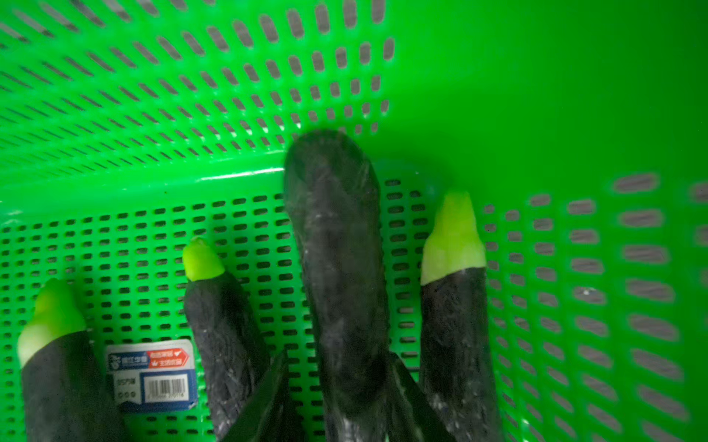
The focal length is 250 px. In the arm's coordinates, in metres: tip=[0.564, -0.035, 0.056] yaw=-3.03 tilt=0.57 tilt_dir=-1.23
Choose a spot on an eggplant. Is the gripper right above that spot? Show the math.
Eggplant: pixel (333, 237)
Spot straight below the gripper: (351, 335)
Gap right in the picture: about -0.001 m
Gap up in the picture: about 0.044 m
Picture right, in the arm's axes = (cos(yaw), sin(yaw)) = (cos(-3.03), sin(-3.03)) = (-0.994, -0.111)
Picture up, in the arm's axes = (-sin(yaw), cos(yaw)) = (0.111, -0.994)
Move = gap right * picture right + gap up * picture up = -0.001 * (-0.994, -0.111) + 0.044 * (0.111, -0.994) = (0.006, -0.044) m
Goal = tip + move = (0.564, -0.035) + (0.006, -0.044) = (0.570, -0.079) m
Length of the move = sqrt(0.006^2 + (-0.044)^2) = 0.044 m
Lined up (within 0.02 m)? 0.044 >= 0.02, so no
